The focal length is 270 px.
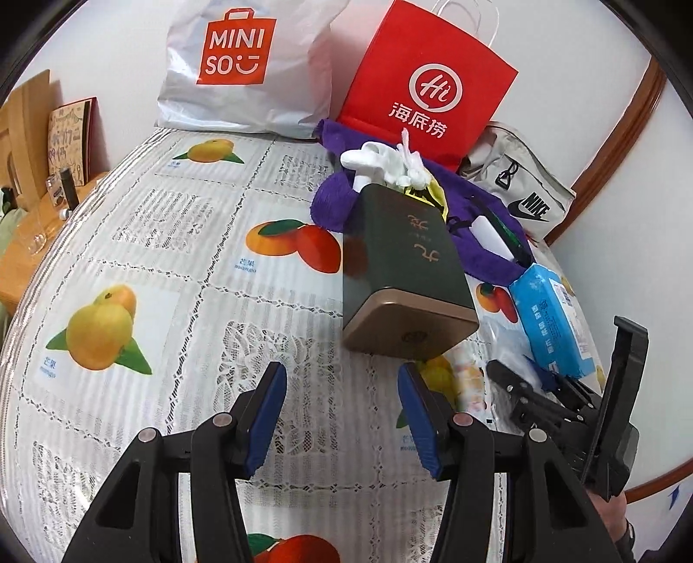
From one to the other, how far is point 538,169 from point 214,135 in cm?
59.0

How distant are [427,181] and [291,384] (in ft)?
0.782

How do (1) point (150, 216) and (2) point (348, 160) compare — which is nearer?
(1) point (150, 216)

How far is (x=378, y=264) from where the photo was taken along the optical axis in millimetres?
154

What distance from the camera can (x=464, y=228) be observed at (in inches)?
13.99

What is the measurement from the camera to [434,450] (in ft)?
0.225

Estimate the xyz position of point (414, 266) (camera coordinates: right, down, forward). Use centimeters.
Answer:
(4.5, -2.1, 15.9)

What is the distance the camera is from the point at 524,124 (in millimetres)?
408

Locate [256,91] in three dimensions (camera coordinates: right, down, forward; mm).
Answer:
(-101, -247, 230)

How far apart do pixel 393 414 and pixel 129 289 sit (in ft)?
0.667

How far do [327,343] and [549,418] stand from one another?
6.91 inches

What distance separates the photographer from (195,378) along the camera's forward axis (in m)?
0.133

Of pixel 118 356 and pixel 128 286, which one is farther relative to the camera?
pixel 128 286

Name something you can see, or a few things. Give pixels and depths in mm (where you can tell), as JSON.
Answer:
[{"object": "dark box", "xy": [402, 264], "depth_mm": 156}, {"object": "white bag", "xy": [243, 65]}, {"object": "red bag", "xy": [427, 82], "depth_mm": 279}]

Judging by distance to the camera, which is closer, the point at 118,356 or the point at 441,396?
the point at 441,396

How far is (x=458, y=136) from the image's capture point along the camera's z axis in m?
0.350

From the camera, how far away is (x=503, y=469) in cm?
6.1

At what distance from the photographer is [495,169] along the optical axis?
410 mm
